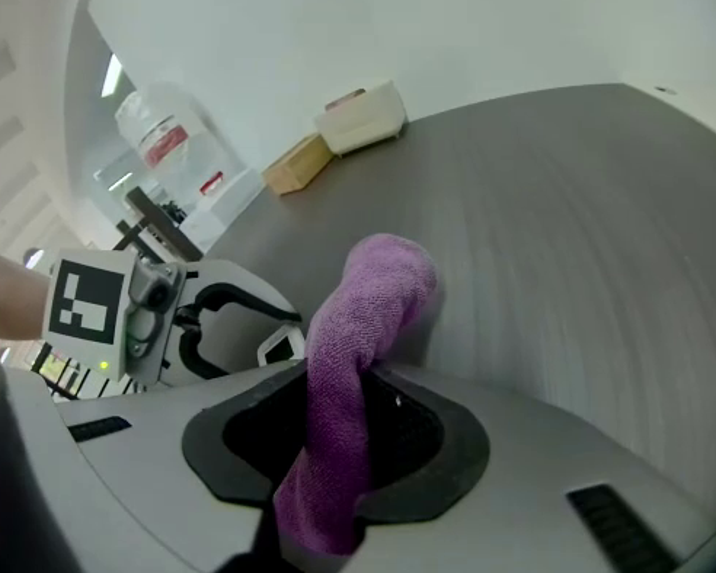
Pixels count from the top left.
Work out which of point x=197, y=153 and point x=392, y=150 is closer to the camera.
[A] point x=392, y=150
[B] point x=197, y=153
A

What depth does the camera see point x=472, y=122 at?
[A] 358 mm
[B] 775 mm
A

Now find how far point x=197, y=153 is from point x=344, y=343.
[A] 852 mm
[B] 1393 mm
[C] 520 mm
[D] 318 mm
A

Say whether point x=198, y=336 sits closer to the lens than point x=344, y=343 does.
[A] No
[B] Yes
A

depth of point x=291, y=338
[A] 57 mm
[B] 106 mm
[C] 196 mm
C

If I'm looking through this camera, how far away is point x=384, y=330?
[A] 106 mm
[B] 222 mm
A

